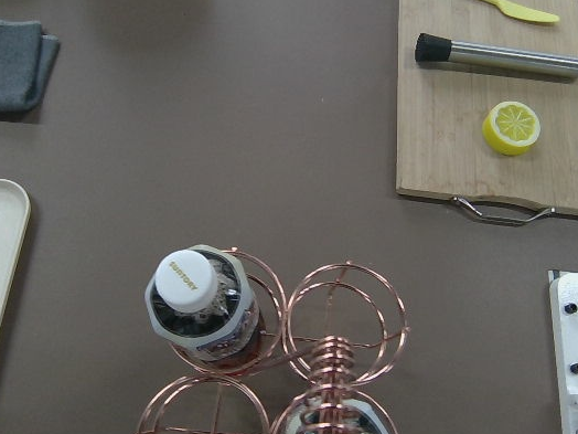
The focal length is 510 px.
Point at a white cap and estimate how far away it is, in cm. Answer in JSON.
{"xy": [185, 277], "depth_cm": 32.4}
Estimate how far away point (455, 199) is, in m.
0.559
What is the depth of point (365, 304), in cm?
51.9
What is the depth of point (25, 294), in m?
0.494
